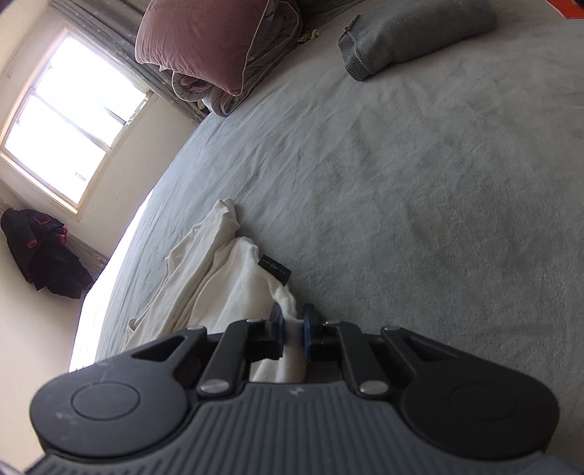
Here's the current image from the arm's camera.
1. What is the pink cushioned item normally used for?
Resting the head on
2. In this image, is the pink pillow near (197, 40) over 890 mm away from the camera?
no
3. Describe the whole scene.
The view is tilted over a bed with a plain grey cover, where a cream cloth item lies at the tips of a black gripper. A dusky pink pillow and a folded dark grey item rest farther back on the bed. Behind them are a pale wall, a bright window and some dark clothing.
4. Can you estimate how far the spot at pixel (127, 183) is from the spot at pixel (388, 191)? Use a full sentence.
As the crow flies, the spot at pixel (388, 191) to the spot at pixel (127, 183) is 2629 mm.
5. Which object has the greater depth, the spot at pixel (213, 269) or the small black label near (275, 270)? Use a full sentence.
Of the two, the spot at pixel (213, 269) and the small black label near (275, 270), the farther is the spot at pixel (213, 269).
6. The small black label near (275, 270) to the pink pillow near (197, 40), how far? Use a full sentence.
The 3D distance between the small black label near (275, 270) and the pink pillow near (197, 40) comes to 734 mm.
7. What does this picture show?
A black two-fingered gripper is at a cream cloth item lying on a grey-covered bed.
